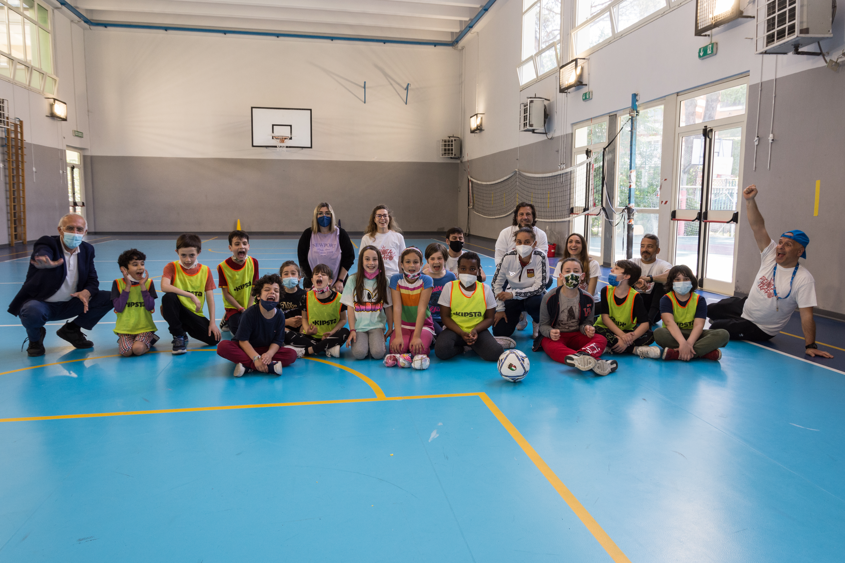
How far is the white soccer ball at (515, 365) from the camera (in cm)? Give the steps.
Opposite edges: (513, 349), (513, 382)
Physical span ≈ 24.6 cm
Span in the image = 382 - 349 = 33 px
Focal length ≈ 570 px
Depth = focal length · physical span / span in the image = 570 · 24.6 / 33 = 424.9 cm
